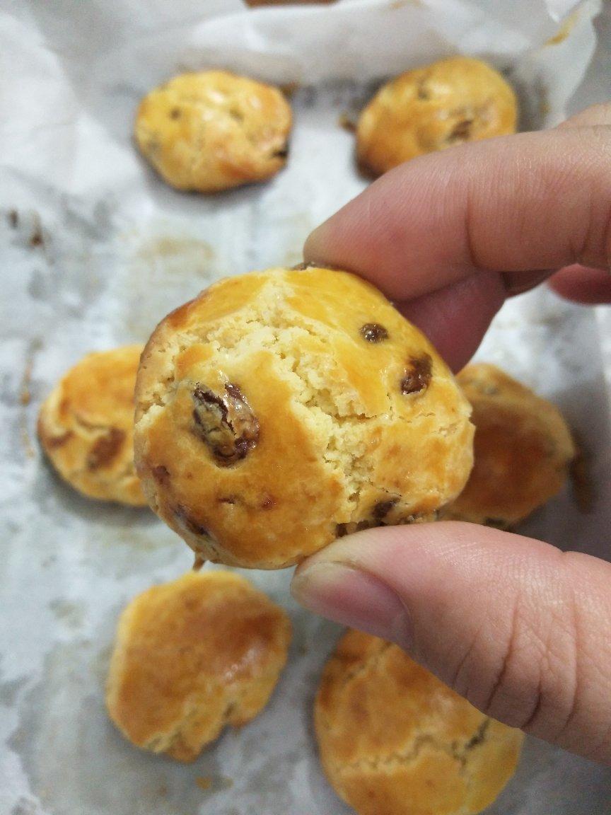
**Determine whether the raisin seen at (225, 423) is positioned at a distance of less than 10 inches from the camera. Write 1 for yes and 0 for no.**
1

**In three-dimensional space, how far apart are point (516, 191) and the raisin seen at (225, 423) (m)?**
It's about 0.072 metres.

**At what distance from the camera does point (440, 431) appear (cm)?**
Its depth is about 13.4 centimetres.

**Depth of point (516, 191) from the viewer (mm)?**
Looks like 157 millimetres.

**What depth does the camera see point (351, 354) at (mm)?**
Roughly 127 millimetres from the viewpoint.

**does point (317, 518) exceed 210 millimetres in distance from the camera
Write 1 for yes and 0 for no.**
0

